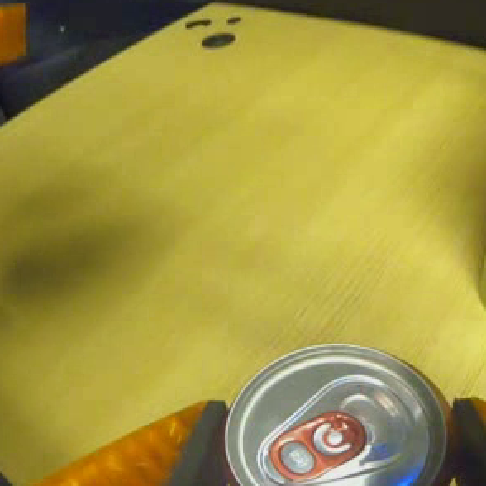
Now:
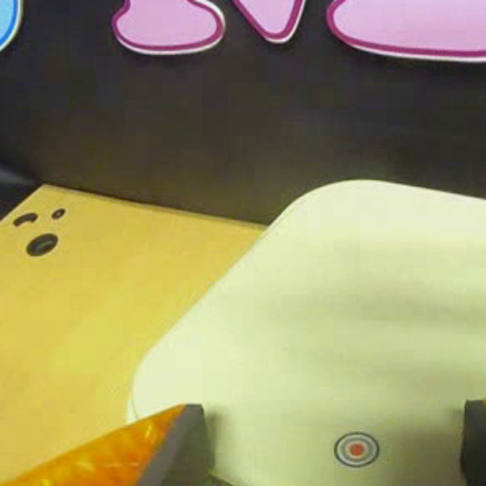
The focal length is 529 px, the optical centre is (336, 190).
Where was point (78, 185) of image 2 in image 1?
[254, 2]
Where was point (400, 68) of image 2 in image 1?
out of view
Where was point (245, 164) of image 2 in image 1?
out of view
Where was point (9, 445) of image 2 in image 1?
[175, 192]
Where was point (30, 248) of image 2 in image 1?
[205, 43]
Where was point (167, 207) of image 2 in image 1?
[353, 22]
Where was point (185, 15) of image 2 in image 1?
out of view
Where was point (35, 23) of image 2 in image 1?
out of view
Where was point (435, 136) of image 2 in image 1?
out of view
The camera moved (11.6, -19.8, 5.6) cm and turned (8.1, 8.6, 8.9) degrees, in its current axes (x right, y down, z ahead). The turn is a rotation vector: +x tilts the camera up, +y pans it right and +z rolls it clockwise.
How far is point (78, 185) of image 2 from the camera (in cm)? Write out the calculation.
Same point in image 1: (254, 2)
Lens distortion: too large to triangulate
Estimated depth ≈ 77.6 cm
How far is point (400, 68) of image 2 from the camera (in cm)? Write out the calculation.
Same point in image 1: out of view, so can't triangulate
Estimated depth ≈ 39.2 cm
